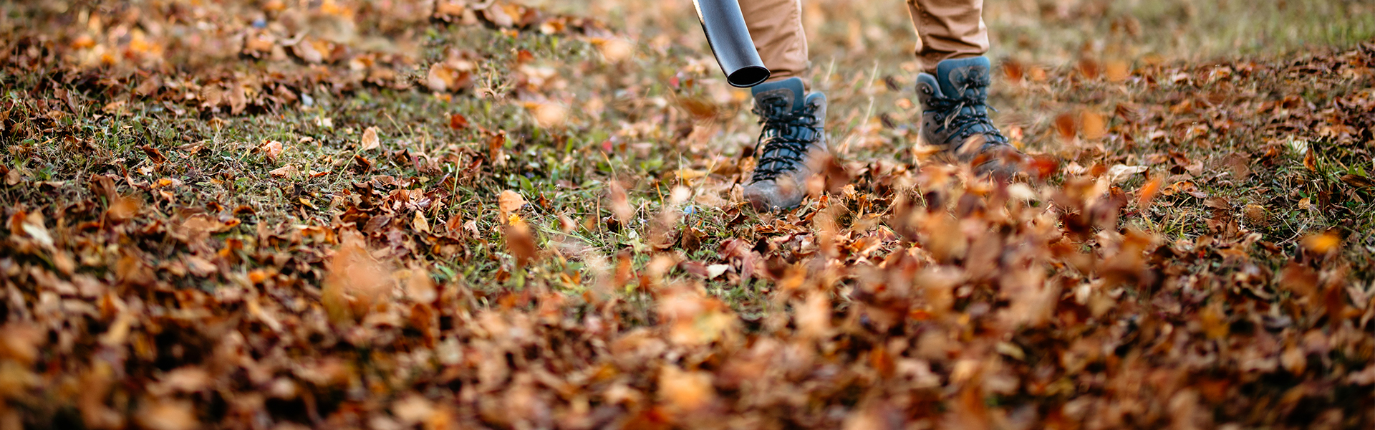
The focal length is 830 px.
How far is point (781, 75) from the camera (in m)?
1.394
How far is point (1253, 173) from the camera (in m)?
1.301
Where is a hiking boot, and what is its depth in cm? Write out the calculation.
Location: (785, 143)
Opposite edges: (774, 208), (796, 77)
Size in the image = sqrt((796 - 774)**2 + (208 - 77)**2) = 133 px
Physical size ~ 22.0 cm
Depth = focal length * physical size / size in the image = 830 * 22.0 / 133 = 137.3 cm
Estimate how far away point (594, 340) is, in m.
0.894
